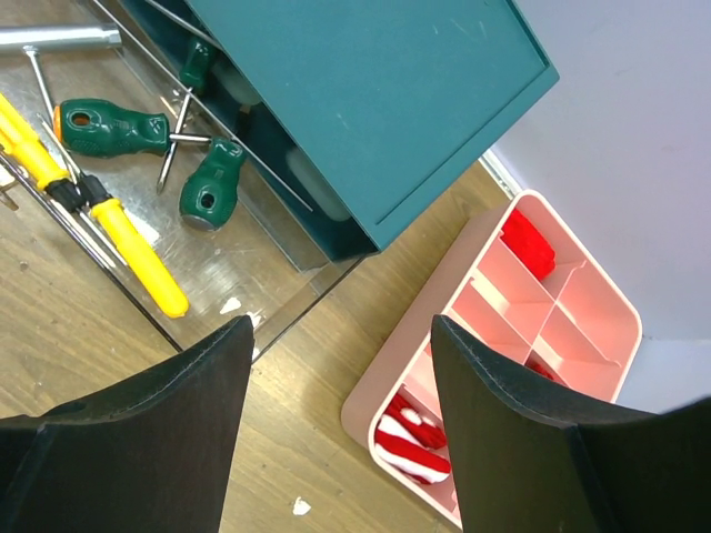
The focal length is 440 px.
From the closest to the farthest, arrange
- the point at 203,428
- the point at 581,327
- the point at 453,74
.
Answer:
the point at 203,428
the point at 453,74
the point at 581,327

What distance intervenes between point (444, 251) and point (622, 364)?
0.23m

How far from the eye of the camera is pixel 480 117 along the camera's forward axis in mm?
317

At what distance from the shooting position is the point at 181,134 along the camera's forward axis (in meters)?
0.28

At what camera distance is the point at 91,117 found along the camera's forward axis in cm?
24.5

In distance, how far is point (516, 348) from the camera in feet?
1.50

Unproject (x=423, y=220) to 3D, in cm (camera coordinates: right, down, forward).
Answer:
(7.2, -5.3, 48.1)

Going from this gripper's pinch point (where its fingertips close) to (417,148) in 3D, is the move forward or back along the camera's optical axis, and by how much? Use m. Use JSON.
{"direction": "forward", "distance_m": 0.142}

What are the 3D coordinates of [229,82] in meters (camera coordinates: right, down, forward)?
(-0.091, -0.131, 0.305)

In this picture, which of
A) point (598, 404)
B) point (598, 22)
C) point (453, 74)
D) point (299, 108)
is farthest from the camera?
point (598, 22)

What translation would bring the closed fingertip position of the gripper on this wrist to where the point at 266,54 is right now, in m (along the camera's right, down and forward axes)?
(-0.047, -0.143, 0.101)

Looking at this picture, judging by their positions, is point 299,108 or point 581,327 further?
point 581,327

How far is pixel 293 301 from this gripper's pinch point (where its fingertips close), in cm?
26.5

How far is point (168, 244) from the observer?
0.36m

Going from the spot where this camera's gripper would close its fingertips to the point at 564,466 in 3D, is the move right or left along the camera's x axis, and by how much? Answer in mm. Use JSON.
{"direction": "right", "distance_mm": 32}

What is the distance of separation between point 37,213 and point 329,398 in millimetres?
286

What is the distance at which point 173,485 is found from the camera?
0.09m

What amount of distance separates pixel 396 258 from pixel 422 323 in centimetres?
9.1

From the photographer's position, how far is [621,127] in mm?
422

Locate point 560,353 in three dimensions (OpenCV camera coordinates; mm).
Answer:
(249, 105, 535)

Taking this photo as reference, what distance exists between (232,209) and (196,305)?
12.8 cm

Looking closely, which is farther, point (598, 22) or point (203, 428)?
point (598, 22)

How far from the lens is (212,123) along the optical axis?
30.4cm

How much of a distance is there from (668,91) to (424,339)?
0.30 metres

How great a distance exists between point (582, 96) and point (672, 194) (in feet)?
0.46

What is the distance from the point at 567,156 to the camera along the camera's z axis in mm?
482

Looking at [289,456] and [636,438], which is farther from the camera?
[289,456]
